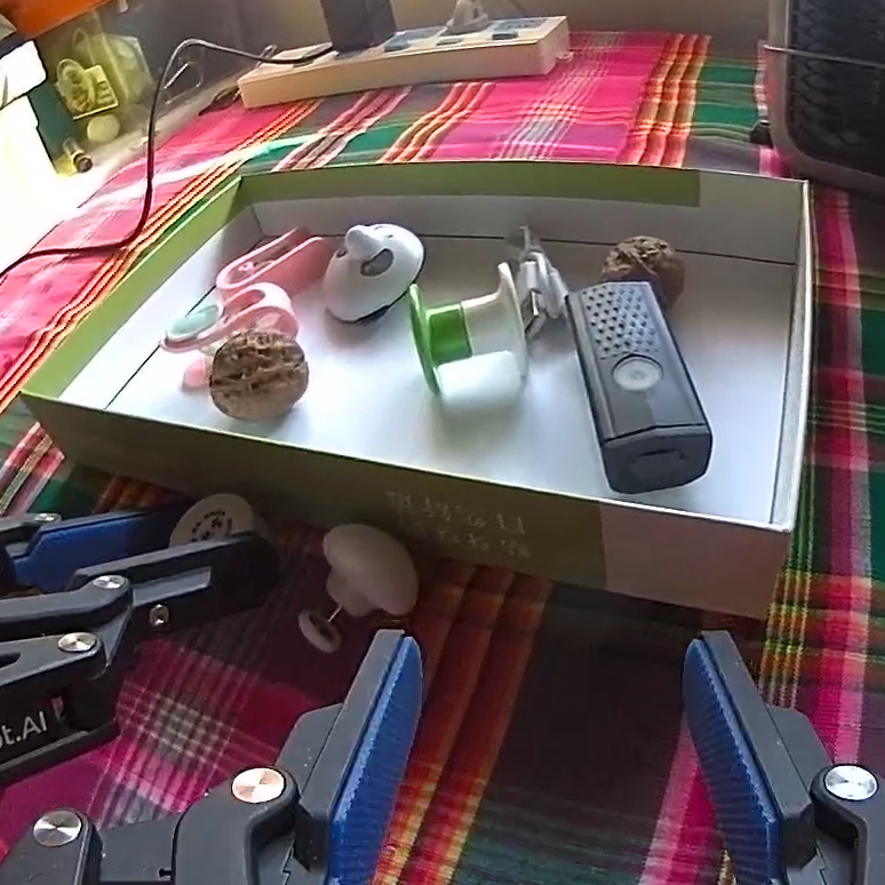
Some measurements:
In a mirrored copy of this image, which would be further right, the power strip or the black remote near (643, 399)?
the power strip
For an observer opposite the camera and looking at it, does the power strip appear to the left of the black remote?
no
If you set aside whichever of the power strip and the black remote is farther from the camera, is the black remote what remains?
yes
